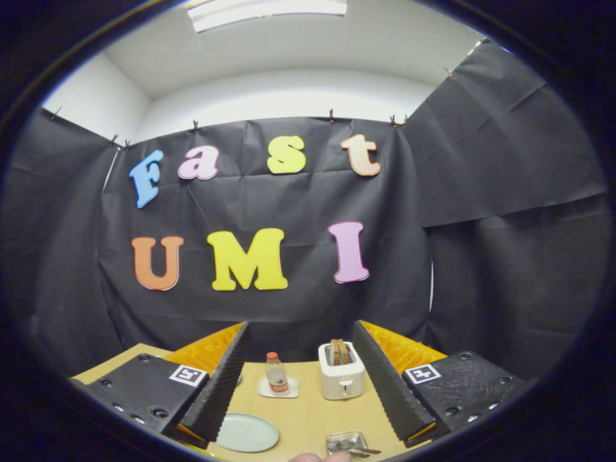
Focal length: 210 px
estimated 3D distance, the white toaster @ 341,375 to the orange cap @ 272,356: 19.4 cm
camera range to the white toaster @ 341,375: 39.9 cm
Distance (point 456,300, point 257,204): 97.0 cm
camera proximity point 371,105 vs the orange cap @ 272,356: the orange cap @ 272,356
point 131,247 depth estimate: 76.5 cm
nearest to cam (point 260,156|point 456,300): point 456,300
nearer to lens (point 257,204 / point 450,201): point 450,201
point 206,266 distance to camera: 81.1 cm
